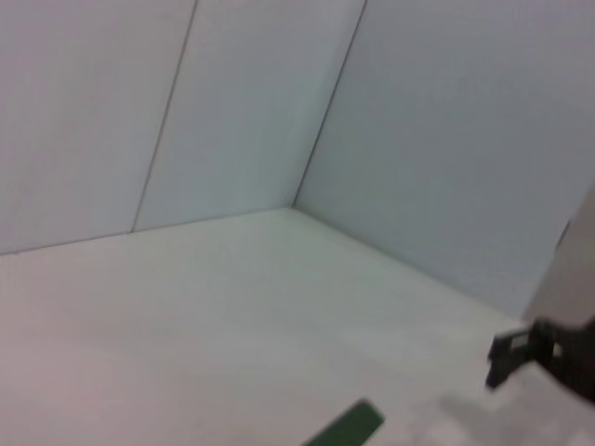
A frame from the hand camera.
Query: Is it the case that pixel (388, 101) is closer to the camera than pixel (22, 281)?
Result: No.
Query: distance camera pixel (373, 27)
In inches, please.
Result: 34.2 inches from the camera.
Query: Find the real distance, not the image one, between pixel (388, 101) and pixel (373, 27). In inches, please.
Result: It's about 4.5 inches.
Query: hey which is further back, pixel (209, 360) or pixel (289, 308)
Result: Pixel (289, 308) is more distant.
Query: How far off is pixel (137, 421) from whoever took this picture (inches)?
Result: Maybe 13.7 inches.
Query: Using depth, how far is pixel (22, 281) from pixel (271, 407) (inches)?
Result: Approximately 8.5 inches.
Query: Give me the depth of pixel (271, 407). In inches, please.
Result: It's 16.1 inches away.
